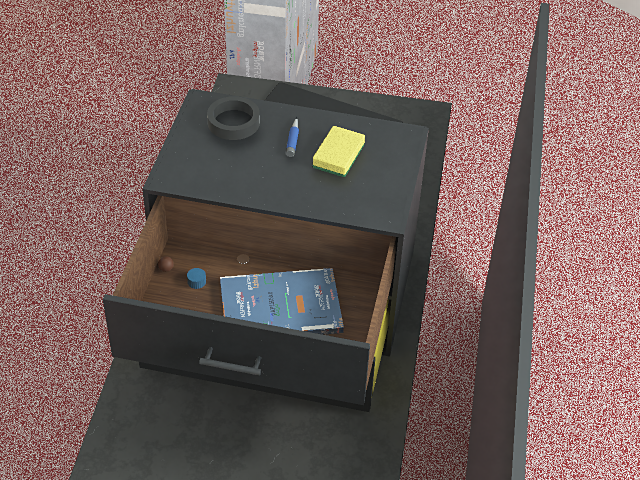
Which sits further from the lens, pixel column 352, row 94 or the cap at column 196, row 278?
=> pixel column 352, row 94
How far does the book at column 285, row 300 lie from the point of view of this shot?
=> ~2.13 metres
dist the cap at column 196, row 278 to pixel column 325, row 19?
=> ~2.32 metres
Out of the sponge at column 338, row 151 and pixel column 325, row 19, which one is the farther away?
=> pixel column 325, row 19
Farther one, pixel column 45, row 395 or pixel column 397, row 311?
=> pixel column 45, row 395
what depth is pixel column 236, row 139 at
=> ~2.21 metres
